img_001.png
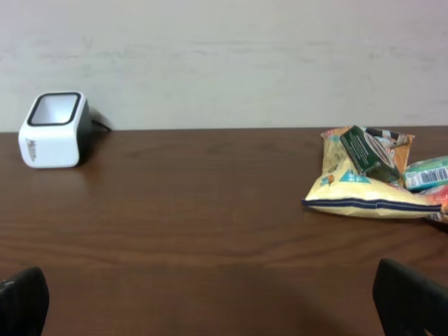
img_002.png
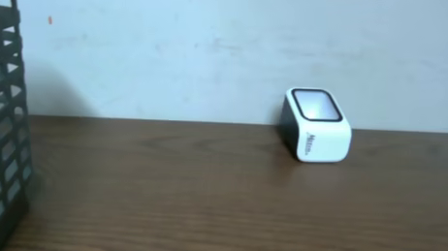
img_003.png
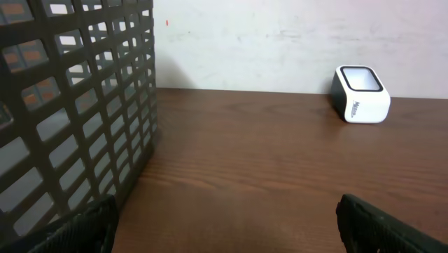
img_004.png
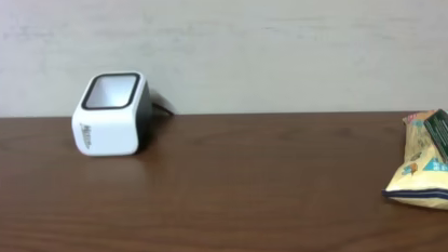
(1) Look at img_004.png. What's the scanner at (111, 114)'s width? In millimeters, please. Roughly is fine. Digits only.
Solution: 108
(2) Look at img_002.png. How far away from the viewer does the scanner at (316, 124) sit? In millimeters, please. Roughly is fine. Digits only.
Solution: 493
